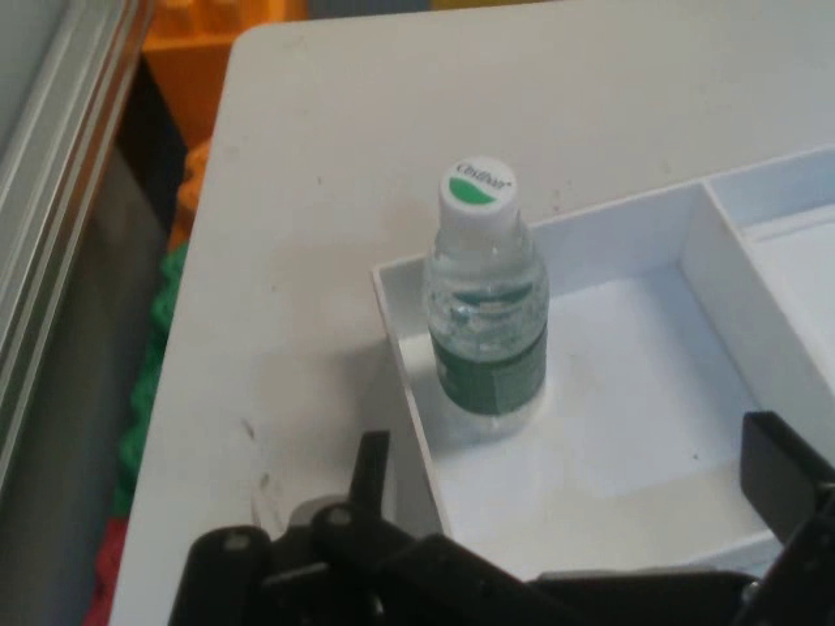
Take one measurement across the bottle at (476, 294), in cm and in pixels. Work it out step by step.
Real size ~ 5.8 cm
Endpoints: (423, 294), (548, 294)
Apparent size = 548 - 423 = 125 px
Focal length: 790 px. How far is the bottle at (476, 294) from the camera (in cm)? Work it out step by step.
Depth = focal length * real size / apparent size = 790 * 5.8 / 125 = 36.7 cm
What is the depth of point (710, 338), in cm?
47.4
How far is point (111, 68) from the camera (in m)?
0.773
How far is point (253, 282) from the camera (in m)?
0.534
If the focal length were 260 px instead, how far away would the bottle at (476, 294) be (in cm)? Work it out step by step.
Depth = focal length * real size / apparent size = 260 * 5.8 / 125 = 12.1 cm
